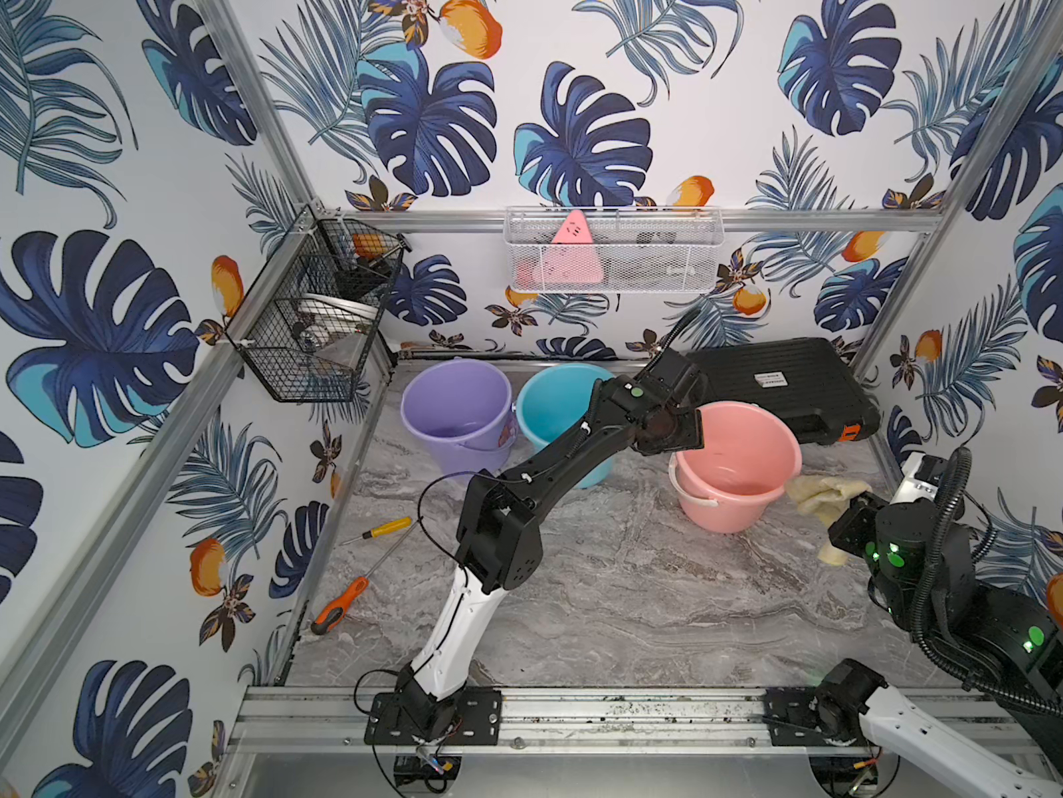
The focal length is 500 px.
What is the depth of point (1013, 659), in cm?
40.7
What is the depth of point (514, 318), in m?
1.18
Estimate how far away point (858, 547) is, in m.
0.57
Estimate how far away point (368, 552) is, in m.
0.93
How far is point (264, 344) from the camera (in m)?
0.77
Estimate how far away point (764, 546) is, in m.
0.94
